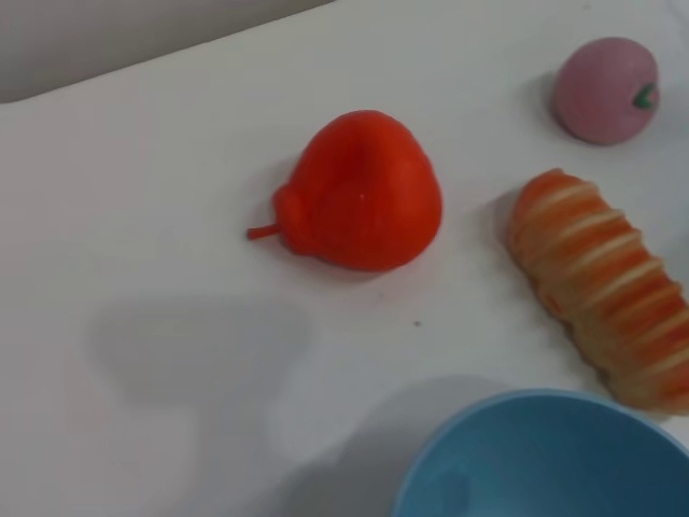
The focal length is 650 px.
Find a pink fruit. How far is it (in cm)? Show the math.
Position in the image: (606, 89)
Opposite edges: (561, 68), (654, 114)
Span in pixels = sqrt((654 - 561)**2 + (114 - 68)**2) = 104 px
Physical span ~ 6.5 cm
Depth = focal length * physical span / span in pixels = 650 * 6.5 / 104 = 40.6 cm
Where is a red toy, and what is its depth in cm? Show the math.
Position in the image: (361, 205)
Opposite edges: (298, 162), (427, 247)
Span in pixels = sqrt((427 - 298)**2 + (247 - 162)**2) = 154 px
Physical span ~ 8.0 cm
Depth = focal length * physical span / span in pixels = 650 * 8.0 / 154 = 33.8 cm
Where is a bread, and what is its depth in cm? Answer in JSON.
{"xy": [603, 285], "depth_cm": 32.9}
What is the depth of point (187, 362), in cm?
32.1
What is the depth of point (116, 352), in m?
0.318
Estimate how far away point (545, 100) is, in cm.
44.1
